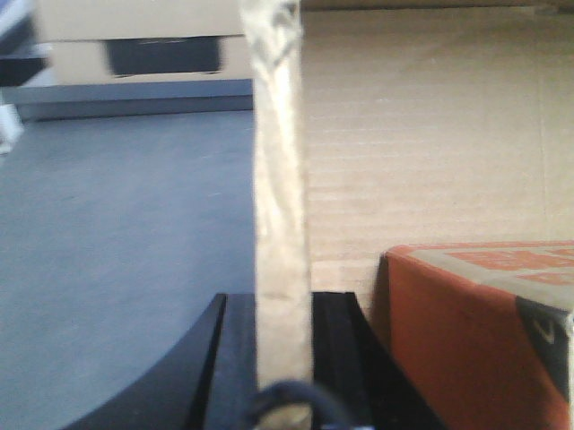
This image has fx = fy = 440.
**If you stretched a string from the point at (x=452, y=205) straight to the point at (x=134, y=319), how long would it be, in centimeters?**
about 43.2 cm

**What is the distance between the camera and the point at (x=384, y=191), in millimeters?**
about 253 mm

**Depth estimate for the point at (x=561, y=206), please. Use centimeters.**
about 26.7 cm

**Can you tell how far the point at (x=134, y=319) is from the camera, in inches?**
about 21.8 in

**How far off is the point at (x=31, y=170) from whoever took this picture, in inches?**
about 31.7 in

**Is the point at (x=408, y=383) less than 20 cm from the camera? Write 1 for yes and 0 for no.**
1

